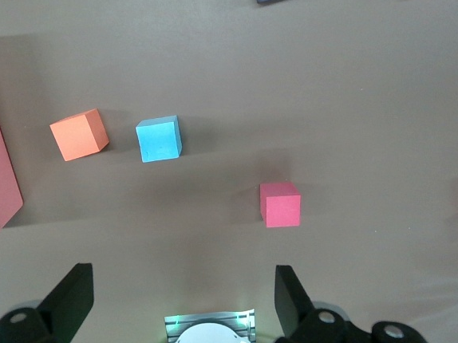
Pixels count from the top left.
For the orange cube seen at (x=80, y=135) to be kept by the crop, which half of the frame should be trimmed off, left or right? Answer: right
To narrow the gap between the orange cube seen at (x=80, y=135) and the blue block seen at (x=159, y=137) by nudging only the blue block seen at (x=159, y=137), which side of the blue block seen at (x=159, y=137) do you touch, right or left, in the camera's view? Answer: right
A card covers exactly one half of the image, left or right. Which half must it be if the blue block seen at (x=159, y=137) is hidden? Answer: left
